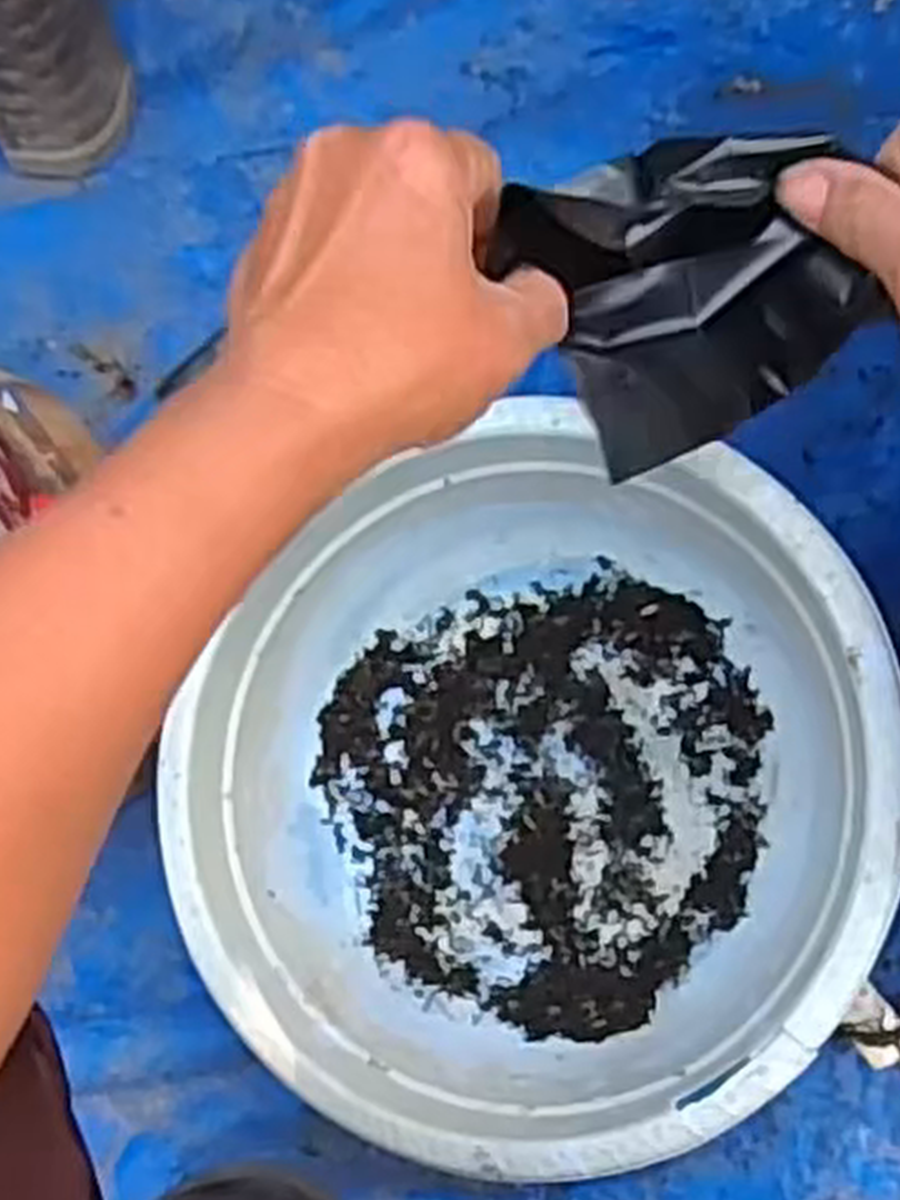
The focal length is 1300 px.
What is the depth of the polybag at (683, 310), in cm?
41.0
